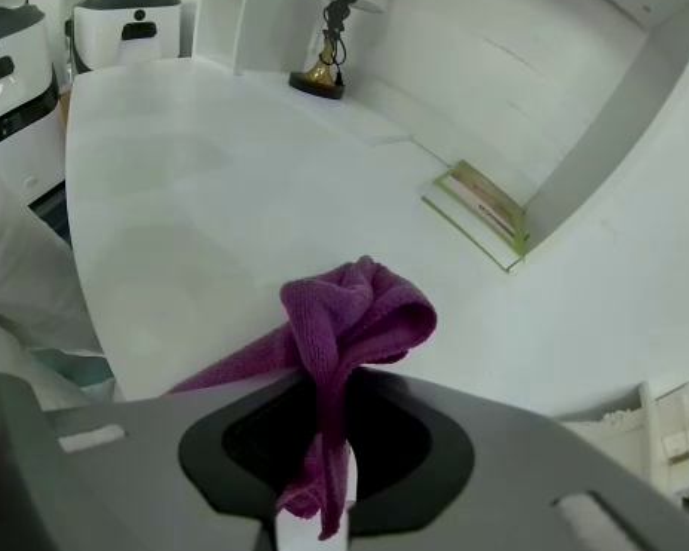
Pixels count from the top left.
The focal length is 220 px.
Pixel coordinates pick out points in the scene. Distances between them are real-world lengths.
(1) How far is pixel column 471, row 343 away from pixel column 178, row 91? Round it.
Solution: 58 centimeters
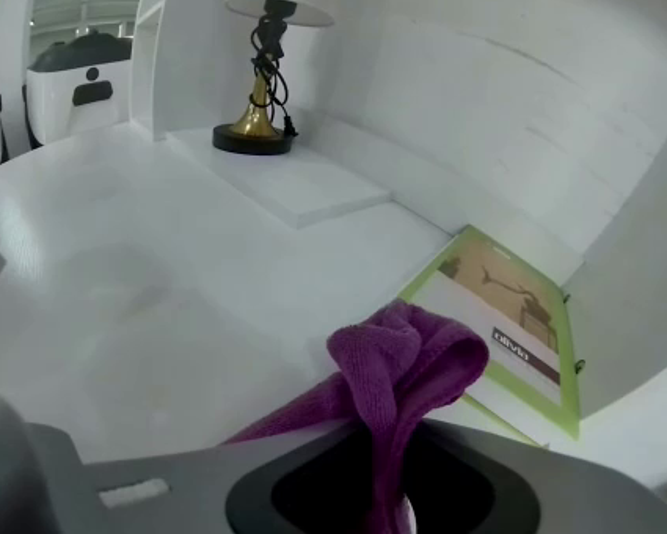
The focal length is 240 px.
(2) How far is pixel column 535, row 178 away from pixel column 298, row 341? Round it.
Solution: 34 centimeters
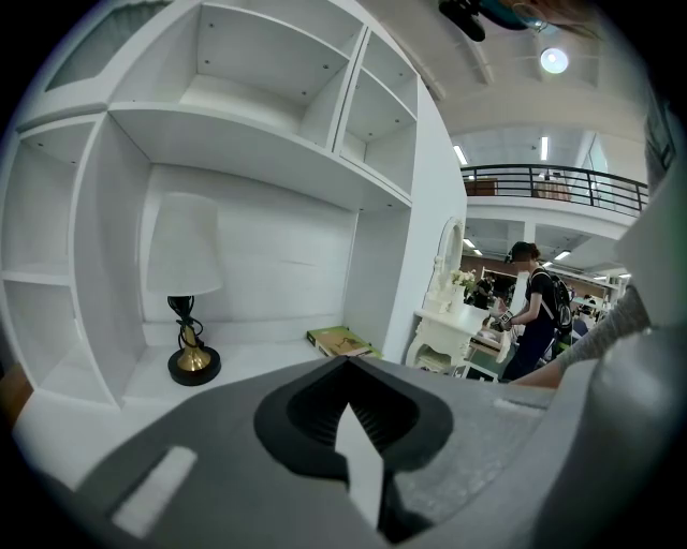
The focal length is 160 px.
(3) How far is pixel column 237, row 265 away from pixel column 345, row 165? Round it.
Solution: 38 centimeters
